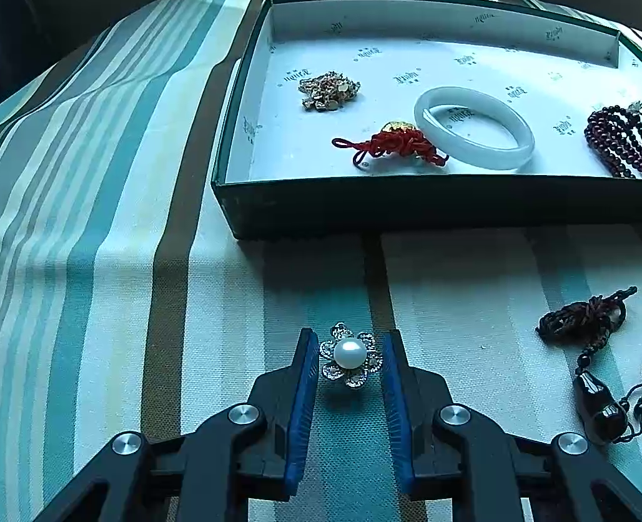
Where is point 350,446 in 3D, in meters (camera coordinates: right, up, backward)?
(0.009, -0.062, -0.119)

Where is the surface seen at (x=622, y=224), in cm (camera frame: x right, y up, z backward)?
(16.1, 1.9, -15.8)

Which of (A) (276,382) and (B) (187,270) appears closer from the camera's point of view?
(A) (276,382)

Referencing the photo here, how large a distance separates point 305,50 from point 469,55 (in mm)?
125

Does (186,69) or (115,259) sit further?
(186,69)

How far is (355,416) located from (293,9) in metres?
0.282

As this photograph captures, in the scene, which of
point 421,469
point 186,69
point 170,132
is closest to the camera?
point 421,469

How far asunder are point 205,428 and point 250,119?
165 millimetres

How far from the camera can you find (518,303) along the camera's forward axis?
0.142 meters

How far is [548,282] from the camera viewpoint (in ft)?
0.476

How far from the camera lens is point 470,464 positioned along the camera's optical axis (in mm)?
62

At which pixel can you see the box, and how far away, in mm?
(476, 207), 147 mm

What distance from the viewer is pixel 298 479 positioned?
70 mm

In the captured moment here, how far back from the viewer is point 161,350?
140 millimetres

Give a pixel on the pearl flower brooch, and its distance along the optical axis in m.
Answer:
(350, 363), 0.118 m

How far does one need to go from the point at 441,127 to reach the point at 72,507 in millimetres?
195

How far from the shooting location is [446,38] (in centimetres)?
26.3

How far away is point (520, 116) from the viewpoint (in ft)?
0.617

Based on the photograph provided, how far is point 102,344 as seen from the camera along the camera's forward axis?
142mm
